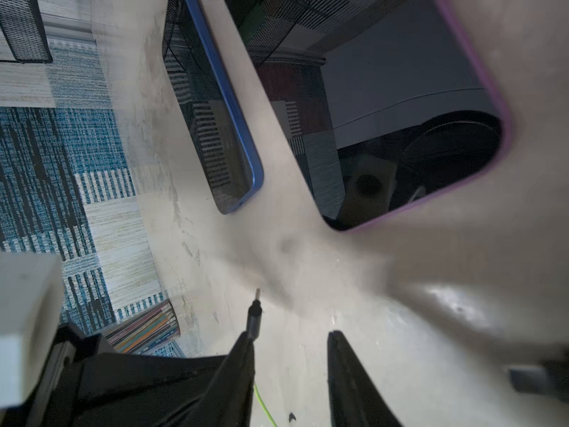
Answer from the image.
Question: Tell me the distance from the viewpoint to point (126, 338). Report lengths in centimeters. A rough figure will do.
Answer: 48 cm.

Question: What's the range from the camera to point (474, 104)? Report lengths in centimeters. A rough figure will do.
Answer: 6 cm.

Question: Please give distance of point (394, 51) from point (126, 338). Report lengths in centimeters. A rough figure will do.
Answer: 60 cm.

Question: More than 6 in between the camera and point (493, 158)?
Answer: No.

